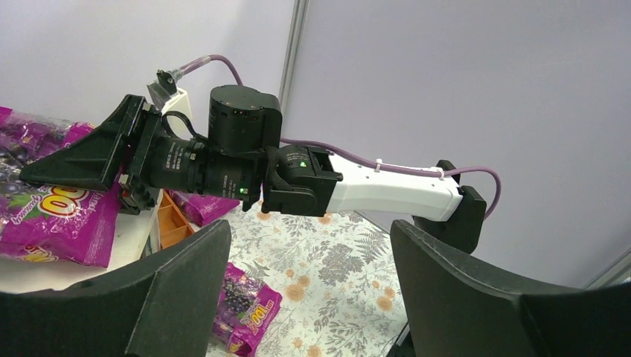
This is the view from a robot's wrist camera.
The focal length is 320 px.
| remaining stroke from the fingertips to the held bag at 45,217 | 7.0 centimetres. |
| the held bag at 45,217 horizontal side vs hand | Left. |
